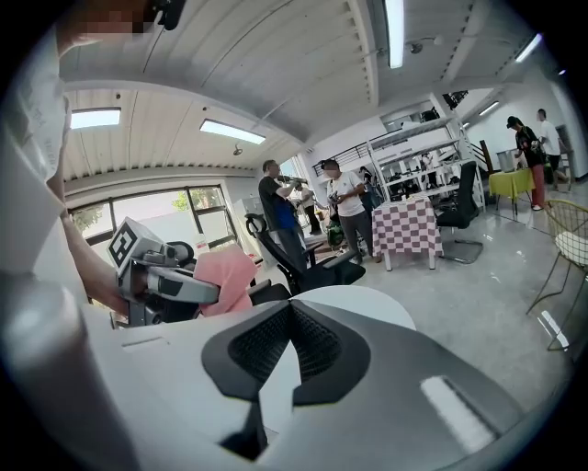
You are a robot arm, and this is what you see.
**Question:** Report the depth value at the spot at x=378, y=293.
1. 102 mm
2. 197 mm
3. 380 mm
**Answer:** 3

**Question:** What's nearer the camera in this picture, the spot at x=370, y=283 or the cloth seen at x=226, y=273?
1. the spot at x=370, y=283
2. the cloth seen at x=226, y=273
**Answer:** 2

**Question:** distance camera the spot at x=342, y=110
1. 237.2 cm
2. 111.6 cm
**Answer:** 1

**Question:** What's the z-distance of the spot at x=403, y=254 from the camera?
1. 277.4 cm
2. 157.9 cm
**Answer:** 2

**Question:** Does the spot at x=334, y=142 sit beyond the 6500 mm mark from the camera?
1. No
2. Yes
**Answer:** 1

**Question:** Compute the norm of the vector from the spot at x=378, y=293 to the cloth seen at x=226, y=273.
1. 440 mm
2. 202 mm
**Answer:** 1

